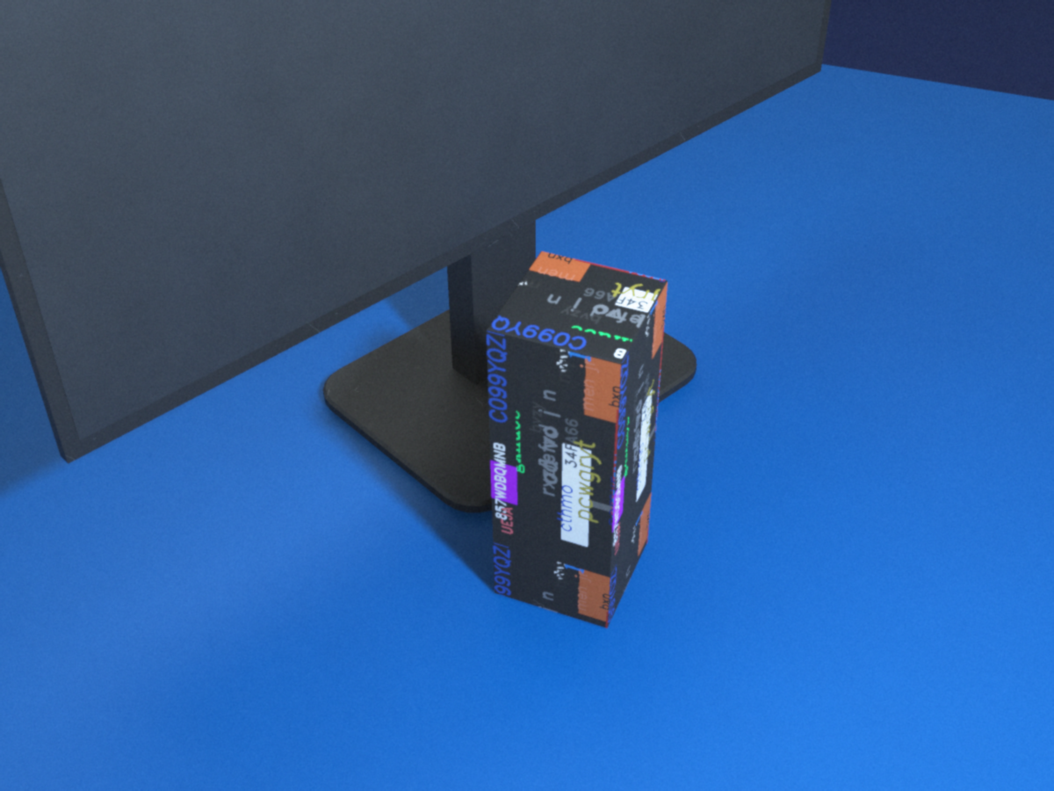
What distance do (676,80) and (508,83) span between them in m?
0.157

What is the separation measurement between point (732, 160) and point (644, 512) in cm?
46.5

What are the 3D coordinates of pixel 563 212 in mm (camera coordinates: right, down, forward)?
(29, -148, 1095)

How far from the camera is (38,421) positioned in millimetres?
908

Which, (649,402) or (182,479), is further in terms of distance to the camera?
(182,479)

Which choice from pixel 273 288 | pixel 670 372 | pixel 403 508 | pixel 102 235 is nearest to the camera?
pixel 102 235

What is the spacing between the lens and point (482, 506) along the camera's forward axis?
0.836 meters

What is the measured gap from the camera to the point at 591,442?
0.683 m

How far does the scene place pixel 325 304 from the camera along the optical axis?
0.765 metres

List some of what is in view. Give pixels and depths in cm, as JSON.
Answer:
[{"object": "monitor", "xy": [333, 185], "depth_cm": 72.5}]

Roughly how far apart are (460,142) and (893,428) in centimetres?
34.8

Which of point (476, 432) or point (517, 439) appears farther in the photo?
point (476, 432)

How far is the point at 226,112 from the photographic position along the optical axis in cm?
65.4

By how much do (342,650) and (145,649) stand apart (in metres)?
0.111

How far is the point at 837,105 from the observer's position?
1.223 m

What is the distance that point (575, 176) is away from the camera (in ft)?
2.837

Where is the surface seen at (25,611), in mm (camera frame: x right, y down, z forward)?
(-289, 125, 784)

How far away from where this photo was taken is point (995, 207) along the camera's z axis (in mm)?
1096
